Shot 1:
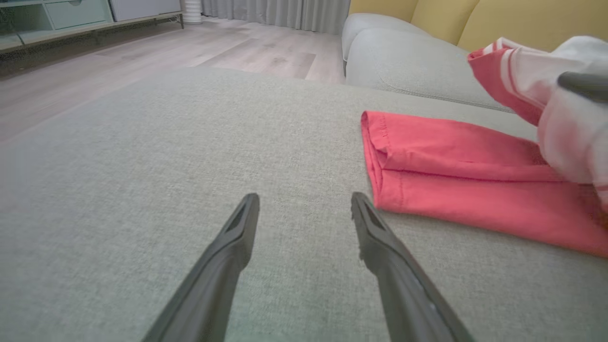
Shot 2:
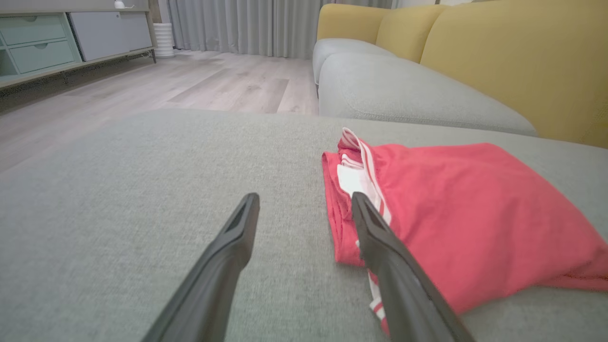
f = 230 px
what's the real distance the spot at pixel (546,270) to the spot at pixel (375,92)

594 millimeters

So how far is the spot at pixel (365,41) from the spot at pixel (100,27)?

2331 millimeters

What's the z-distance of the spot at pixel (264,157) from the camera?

268 millimeters

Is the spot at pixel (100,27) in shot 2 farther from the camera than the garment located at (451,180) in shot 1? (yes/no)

yes

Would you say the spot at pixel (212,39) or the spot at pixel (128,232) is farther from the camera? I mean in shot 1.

the spot at pixel (212,39)

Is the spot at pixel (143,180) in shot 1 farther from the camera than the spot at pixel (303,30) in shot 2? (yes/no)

no

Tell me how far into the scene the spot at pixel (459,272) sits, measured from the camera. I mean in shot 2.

143 millimeters

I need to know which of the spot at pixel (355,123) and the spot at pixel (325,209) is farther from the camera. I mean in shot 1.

the spot at pixel (355,123)

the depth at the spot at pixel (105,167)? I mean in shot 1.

184 millimeters

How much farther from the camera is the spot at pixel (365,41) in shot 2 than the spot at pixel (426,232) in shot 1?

2233 millimeters

